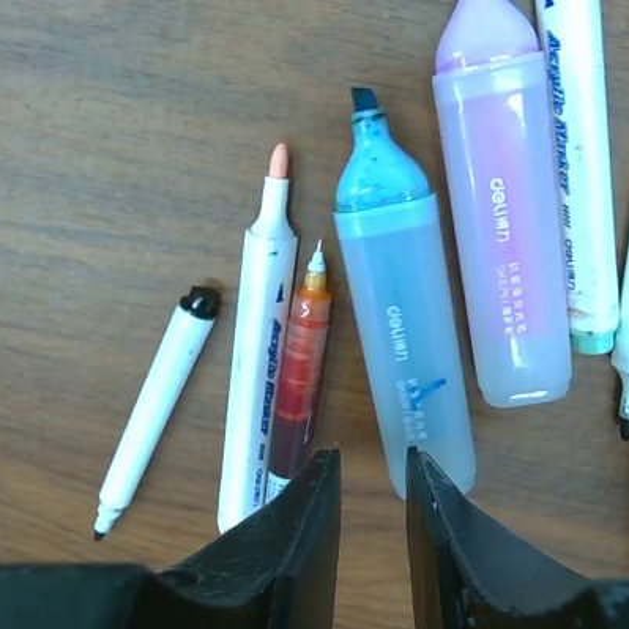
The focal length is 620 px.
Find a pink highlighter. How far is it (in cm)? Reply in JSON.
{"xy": [498, 205], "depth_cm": 13.7}
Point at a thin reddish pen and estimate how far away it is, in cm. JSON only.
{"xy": [301, 371], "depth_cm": 15.9}
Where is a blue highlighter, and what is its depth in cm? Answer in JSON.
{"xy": [404, 316], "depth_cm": 14.8}
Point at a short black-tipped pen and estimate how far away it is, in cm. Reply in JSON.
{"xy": [160, 402], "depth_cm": 16.9}
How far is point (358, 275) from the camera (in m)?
0.147
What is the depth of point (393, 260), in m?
0.143
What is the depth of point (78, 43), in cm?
14.0
